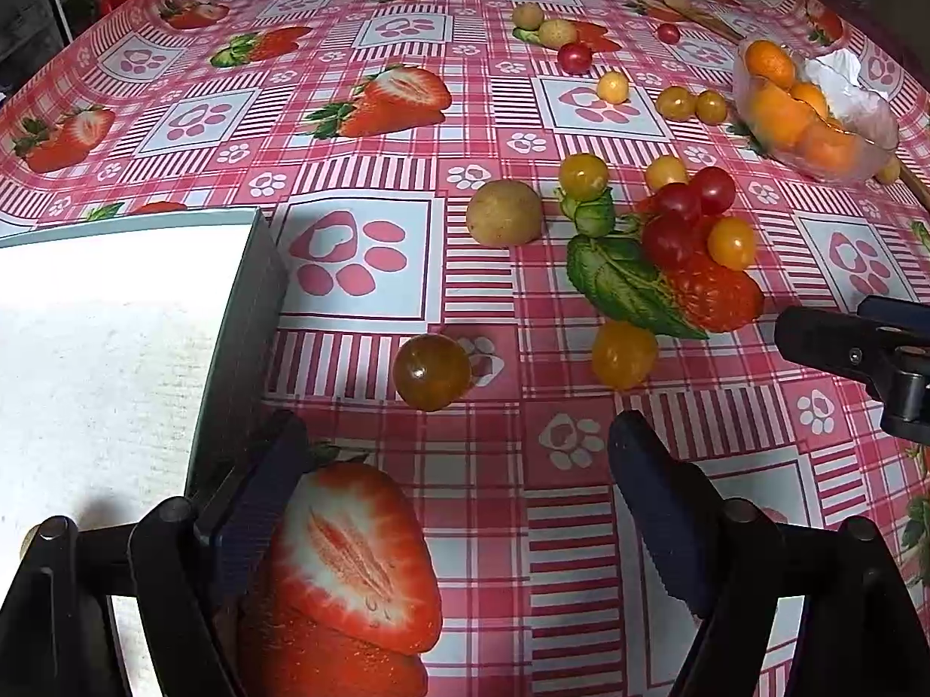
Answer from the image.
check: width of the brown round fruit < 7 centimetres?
yes
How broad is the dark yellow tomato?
2.3 centimetres
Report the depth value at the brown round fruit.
16.1 centimetres
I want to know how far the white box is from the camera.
14.2 centimetres
